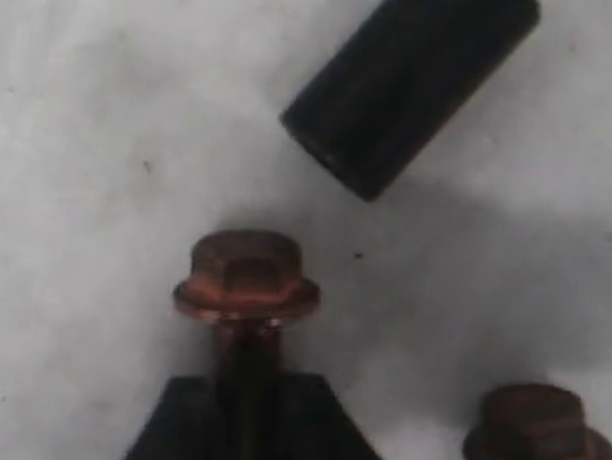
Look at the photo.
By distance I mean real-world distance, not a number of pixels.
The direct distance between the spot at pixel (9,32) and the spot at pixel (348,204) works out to 57 mm.
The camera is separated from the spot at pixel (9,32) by 116 mm.
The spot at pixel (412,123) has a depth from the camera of 110 mm.
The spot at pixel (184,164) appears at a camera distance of 124 mm.
